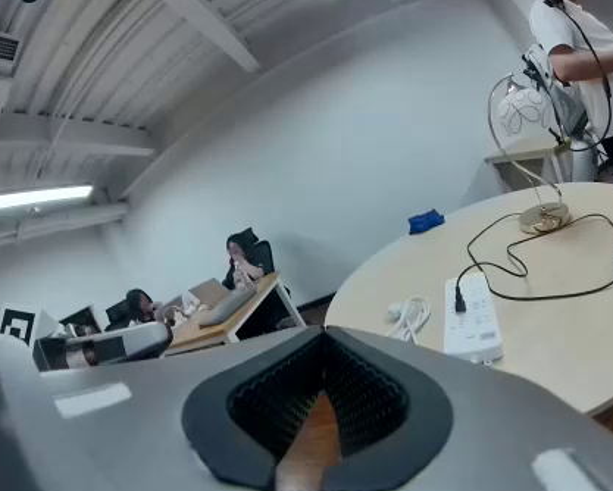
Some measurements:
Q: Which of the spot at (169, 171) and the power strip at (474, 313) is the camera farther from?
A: the spot at (169, 171)
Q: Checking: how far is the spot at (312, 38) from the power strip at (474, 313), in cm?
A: 229.6 cm
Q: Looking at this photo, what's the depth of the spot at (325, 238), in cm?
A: 191.1 cm
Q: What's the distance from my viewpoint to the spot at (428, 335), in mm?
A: 350 mm
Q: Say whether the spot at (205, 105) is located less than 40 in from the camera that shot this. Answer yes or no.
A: no
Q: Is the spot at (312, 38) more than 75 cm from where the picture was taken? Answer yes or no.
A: yes
